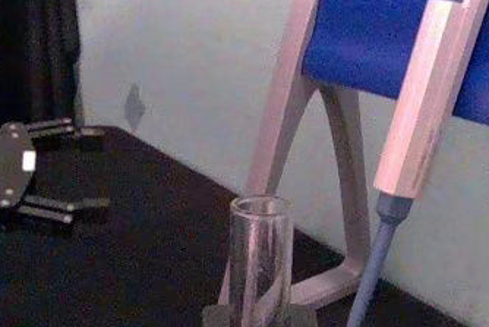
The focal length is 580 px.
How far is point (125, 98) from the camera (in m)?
0.894
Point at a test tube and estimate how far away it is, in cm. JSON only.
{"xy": [259, 220], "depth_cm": 13.9}
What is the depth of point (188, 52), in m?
0.732
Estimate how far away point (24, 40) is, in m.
0.970
